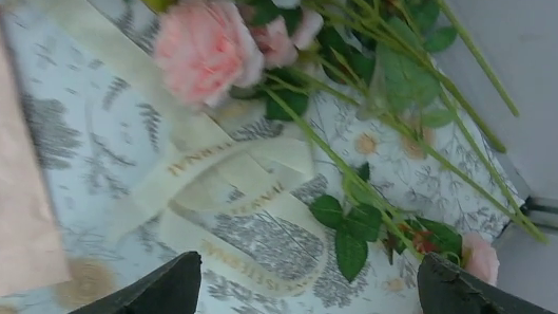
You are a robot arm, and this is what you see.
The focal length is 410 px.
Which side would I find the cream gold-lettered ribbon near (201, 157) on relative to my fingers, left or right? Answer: left
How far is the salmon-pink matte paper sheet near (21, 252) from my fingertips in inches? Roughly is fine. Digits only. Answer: 9
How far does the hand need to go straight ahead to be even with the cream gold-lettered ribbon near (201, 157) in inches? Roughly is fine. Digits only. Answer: 6
